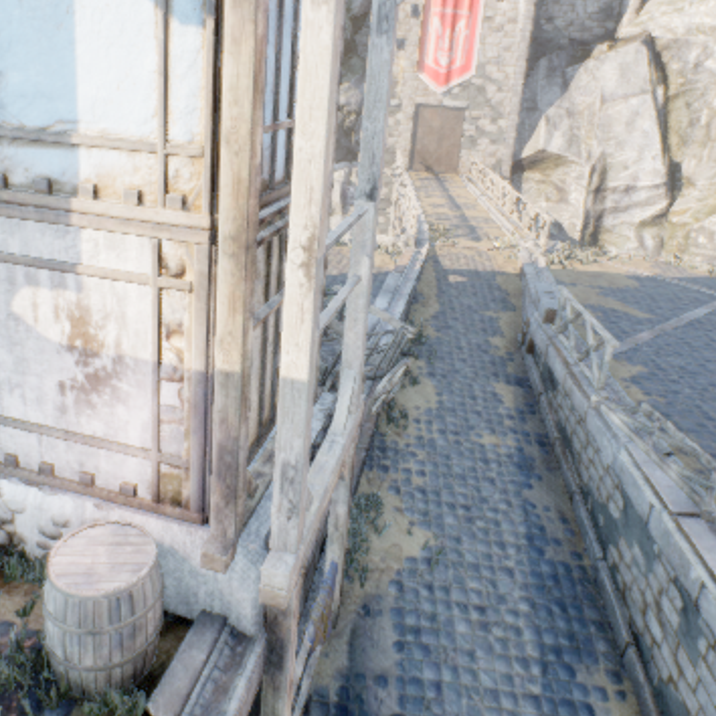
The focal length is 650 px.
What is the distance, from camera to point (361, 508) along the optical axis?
39.5 ft

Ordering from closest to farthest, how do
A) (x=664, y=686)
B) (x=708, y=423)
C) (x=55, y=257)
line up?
(x=55, y=257) → (x=664, y=686) → (x=708, y=423)

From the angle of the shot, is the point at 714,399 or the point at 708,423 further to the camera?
the point at 714,399

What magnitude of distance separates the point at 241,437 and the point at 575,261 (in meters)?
17.9

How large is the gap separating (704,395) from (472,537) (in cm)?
524

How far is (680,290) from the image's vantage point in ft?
64.2

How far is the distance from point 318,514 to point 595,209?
1341 inches

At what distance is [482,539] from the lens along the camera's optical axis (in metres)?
11.9

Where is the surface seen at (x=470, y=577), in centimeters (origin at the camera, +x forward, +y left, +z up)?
(1119, -172, -338)

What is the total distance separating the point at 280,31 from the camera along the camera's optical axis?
5.97 metres

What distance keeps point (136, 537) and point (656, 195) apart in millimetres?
35747

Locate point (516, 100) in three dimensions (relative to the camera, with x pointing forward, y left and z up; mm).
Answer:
(36562, -9153, 15049)

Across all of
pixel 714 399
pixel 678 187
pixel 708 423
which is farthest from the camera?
pixel 678 187

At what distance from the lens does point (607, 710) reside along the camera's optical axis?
9.73m

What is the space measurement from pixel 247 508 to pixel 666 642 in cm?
600

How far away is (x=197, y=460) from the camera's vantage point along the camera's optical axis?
6.31m

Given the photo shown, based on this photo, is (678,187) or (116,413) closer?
(116,413)

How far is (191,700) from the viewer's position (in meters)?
5.97

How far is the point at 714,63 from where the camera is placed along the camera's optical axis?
1369 inches

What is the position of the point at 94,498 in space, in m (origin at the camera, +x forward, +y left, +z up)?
(6.73, 2.73, -1.40)

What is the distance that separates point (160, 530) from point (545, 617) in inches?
262

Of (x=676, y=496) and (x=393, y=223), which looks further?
(x=393, y=223)

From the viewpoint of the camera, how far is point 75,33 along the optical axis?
194 inches
